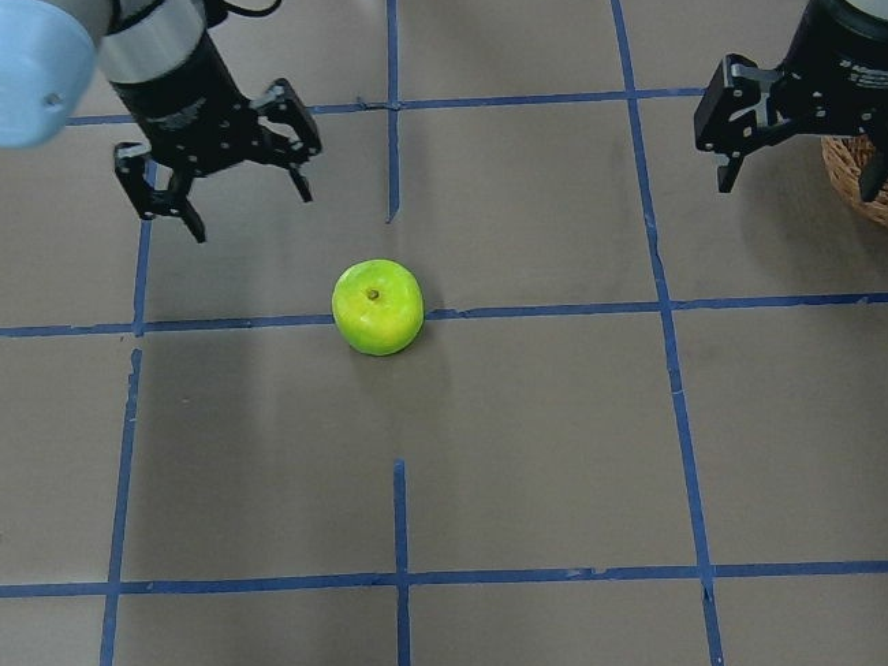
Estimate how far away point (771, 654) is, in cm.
74.5
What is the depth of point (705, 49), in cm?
99.1
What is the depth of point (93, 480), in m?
0.835
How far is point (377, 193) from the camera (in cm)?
94.1
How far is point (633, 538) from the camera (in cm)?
79.1
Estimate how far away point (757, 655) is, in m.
0.746
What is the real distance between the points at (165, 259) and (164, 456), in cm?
20.0
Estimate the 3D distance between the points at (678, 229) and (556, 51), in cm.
23.6
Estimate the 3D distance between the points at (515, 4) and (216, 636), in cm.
71.1
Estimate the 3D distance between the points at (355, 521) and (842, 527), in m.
0.400
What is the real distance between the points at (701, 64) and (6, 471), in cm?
78.5
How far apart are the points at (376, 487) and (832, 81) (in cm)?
47.5
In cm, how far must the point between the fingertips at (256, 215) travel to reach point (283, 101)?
12.1
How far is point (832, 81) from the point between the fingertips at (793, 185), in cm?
13.0
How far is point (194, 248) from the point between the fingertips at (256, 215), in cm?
17.2
